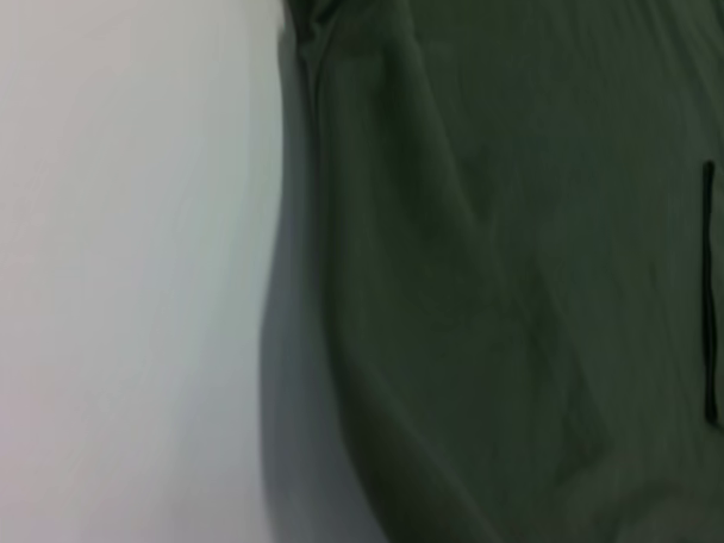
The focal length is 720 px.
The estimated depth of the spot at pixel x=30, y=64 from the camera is 6.8 inches.
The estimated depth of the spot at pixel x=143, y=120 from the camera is 7.4 inches.
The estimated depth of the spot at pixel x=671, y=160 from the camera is 17.3 inches.
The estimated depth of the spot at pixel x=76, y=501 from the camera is 6.2 inches.
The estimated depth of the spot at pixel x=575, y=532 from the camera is 11.2 inches.
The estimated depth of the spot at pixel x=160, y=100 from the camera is 7.6 inches.
